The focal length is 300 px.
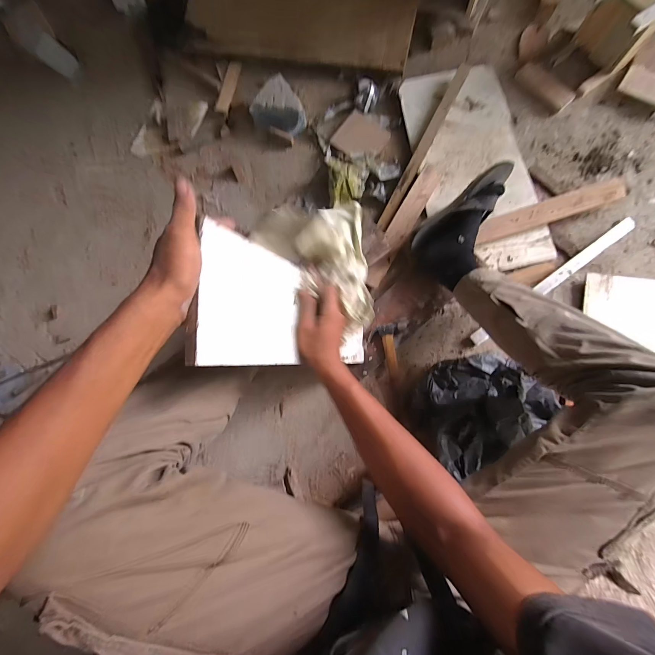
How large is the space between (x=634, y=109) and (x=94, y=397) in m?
1.24

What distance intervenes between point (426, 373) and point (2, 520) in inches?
27.30

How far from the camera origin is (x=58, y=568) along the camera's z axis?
0.747 ft

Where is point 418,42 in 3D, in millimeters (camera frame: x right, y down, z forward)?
(249, -777, 819)

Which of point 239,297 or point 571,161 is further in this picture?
point 571,161

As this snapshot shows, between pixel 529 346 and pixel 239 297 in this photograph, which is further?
pixel 529 346

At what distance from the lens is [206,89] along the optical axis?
88.5 centimetres

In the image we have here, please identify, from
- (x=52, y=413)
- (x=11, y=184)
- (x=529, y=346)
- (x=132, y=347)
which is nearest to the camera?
(x=52, y=413)

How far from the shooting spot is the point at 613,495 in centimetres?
36.5

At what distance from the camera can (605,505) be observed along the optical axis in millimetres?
369

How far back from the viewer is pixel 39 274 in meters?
0.85

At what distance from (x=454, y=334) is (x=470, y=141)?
1.645 feet

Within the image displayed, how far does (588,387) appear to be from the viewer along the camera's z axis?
43.9 cm

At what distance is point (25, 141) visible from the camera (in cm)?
92.5

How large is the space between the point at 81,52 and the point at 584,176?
152.5 cm

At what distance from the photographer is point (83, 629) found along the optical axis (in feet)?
0.77

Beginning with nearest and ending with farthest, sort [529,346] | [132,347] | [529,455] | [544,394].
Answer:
[132,347], [529,455], [529,346], [544,394]

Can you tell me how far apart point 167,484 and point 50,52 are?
1.33 meters

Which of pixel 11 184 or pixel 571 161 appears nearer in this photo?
pixel 571 161

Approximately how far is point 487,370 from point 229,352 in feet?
1.95

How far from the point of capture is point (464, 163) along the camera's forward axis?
2.544 ft

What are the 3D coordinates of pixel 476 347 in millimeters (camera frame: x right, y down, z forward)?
(361, 48, 727)

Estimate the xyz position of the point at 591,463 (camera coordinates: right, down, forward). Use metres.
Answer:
(0.335, 0.172, 0.381)
